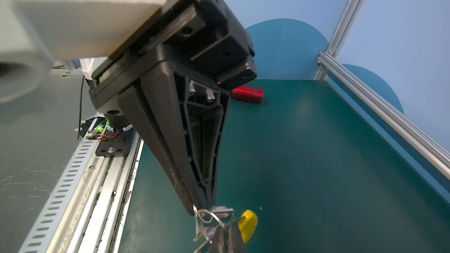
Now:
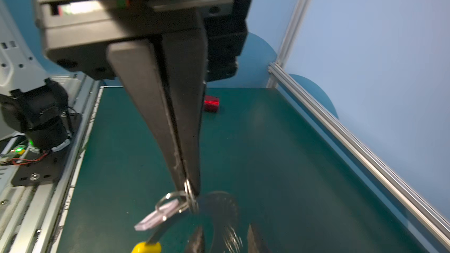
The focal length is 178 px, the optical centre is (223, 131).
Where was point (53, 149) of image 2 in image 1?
[123, 129]
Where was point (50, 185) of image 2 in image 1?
[121, 158]
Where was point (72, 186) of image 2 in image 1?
[137, 160]
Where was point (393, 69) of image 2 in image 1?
out of view
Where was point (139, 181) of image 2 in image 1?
hidden
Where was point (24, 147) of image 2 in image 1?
[103, 126]
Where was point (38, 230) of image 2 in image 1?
[114, 192]
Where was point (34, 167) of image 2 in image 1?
[110, 142]
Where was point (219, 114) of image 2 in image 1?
[263, 106]
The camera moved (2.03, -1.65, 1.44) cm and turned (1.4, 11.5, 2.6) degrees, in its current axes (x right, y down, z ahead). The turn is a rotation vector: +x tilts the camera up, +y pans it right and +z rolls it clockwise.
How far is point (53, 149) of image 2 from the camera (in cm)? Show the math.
In image 1: (123, 129)
Lens distortion: small
Corrected for the turn = (123, 129) rotated by (-1.4, -11.5, -2.6) degrees = (69, 140)
Disparity in x = 69 - 53 = 16 px
Pixels from centre = 69 - 223 = -154 px
Depth = (focal length × move right - pixels from centre × move ahead) / disparity = (178 × 2.03 - (-154) × 1.44) / 16 = (361.34 - (-221.76)) / 16 = 583.1 / 16 = 36.4 cm
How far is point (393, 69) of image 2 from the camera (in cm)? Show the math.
In image 1: out of view, so can't triangulate
Depth ≈ 45.0 cm
